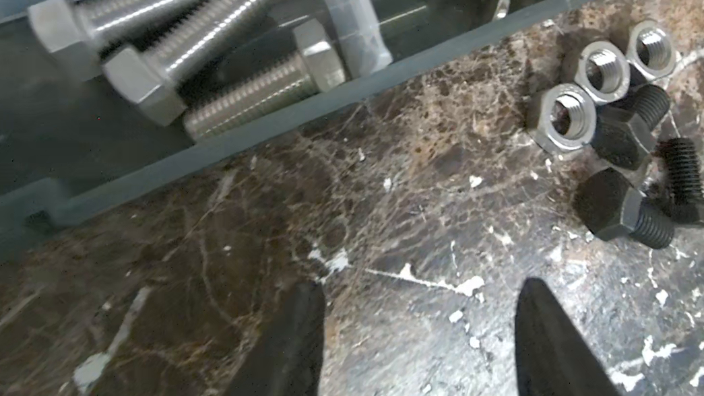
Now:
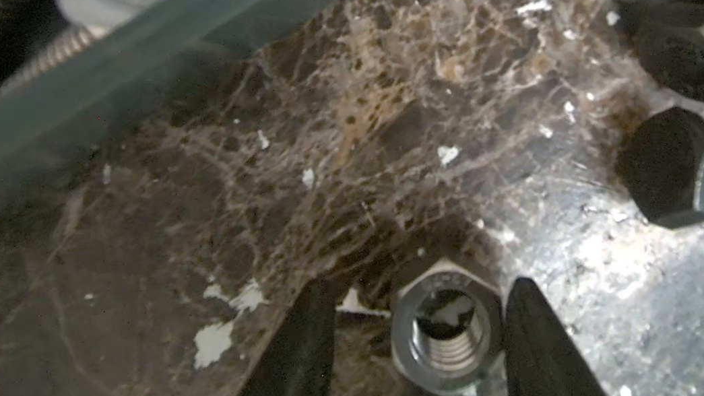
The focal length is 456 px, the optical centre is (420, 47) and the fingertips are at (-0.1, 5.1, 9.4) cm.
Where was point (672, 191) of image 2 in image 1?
[608, 214]
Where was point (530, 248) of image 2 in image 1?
[520, 249]
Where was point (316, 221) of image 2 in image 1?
[389, 214]
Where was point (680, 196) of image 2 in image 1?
[613, 215]
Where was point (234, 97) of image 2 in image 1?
[346, 124]
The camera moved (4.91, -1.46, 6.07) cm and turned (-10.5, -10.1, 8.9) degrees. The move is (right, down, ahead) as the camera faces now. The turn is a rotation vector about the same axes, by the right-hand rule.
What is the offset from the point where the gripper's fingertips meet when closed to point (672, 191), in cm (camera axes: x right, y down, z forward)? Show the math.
In image 1: (608, 214)
Lens distortion: small, but non-square pixels can throw off triangulation
Estimated depth ≈ 9.3 cm
Right of the camera ≈ 5.2 cm
Down from the camera ≈ 2.8 cm
From the fingertips = (right, down, depth) - fingertips = (5.2, 2.8, 9.3) - (-0.1, 5.1, 9.4) = (5.3, -2.3, -0.1) cm
If I closed now, would that point be between the fingertips? no
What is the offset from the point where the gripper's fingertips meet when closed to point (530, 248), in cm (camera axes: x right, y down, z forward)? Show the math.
In image 1: (520, 249)
Lens distortion: small
Without the rotation = (520, 249) rotated by (10.5, 10.1, -8.9) degrees = (624, 141)
Shift in y = 141 - 248 = -107 px
Pixels from centre = 141 - 47 = 94 px
Depth = (focal length * move down - pixels from centre * move ahead) / shift = (456 * (-1.46) - 94 * 6.07) / (-107) = (-665.76 - 570.58) / (-107) = -1236.34 / (-107) = 11.6 cm
Right of the camera ≈ 2.8 cm
Down from the camera ≈ 4.8 cm
From the fingertips = (right, down, depth) - fingertips = (2.8, 4.8, 11.6) - (-0.1, 5.1, 9.4) = (2.9, -0.3, 2.2) cm
If I closed now, would that point be between the fingertips? no
